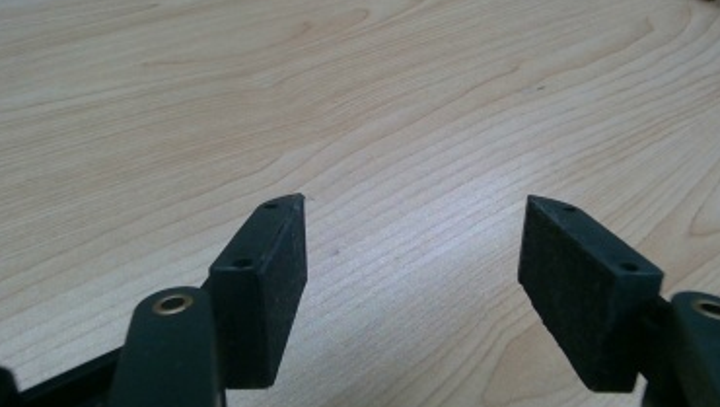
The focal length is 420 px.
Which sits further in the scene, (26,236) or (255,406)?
(26,236)

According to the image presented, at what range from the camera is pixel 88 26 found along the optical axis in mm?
246

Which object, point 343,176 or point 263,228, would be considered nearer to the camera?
point 263,228

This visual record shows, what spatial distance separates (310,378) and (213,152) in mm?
110

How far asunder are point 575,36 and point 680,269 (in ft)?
0.58

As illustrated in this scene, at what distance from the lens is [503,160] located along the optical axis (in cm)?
20.4

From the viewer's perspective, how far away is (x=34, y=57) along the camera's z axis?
0.744 feet

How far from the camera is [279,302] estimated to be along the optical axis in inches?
3.23

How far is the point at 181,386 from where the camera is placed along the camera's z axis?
0.171 ft

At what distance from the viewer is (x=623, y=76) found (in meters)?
0.25

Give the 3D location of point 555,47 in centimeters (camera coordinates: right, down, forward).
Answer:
(12.6, -10.1, 26.7)

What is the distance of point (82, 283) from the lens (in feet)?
0.51

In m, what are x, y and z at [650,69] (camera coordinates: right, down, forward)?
(0.185, -0.085, 0.260)

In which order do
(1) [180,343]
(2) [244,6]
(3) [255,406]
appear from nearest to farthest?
(1) [180,343] < (3) [255,406] < (2) [244,6]

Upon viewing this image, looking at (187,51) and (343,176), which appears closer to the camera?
(343,176)

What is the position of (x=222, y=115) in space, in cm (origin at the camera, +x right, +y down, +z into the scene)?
(-6.7, -4.3, 20.9)

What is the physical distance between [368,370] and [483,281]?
0.187 ft

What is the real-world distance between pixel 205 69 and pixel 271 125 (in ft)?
0.19

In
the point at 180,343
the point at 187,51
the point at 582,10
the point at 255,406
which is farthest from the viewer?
the point at 582,10

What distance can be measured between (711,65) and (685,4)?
8.3 centimetres

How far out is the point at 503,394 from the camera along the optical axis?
0.460 ft

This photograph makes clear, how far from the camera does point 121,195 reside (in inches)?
6.99

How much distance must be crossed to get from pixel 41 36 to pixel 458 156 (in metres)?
0.24
